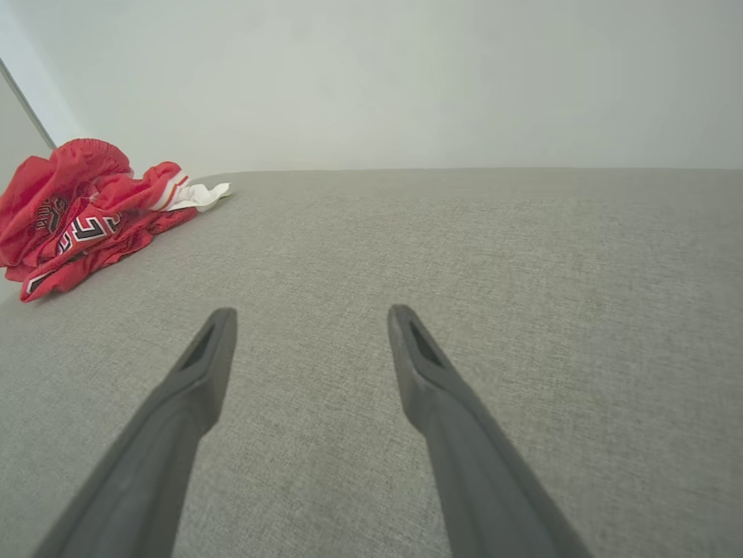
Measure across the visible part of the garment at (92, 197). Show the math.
Actual size ~ 12.7 cm
Edges: (62, 145), (126, 257)
Size in pixels = sqrt((126 - 62)**2 + (257 - 145)**2) = 129 px
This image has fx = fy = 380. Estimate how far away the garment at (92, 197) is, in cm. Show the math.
Depth = focal length * actual size / size in pixels = 380 * 12.7 / 129 = 37.4 cm
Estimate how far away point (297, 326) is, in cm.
23.8
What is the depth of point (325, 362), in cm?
21.1
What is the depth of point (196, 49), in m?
0.638
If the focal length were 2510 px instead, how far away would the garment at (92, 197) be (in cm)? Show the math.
Depth = focal length * actual size / size in pixels = 2510 * 12.7 / 129 = 247.1 cm
